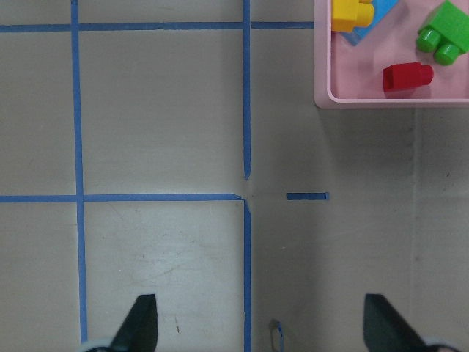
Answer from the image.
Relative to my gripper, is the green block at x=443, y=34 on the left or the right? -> right
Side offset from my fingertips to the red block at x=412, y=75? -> 0.215 m right
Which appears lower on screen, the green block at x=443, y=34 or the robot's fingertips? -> the robot's fingertips
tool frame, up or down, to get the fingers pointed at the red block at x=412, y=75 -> up
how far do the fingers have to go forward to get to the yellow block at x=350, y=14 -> about 0.275 m
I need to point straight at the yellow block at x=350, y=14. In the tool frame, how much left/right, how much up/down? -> 0.123 m right / 0.224 m up
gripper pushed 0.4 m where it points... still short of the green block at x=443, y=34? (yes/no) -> no
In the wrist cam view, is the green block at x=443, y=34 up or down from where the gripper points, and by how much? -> 0.209 m up
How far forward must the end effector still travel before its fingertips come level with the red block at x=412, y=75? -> about 0.304 m
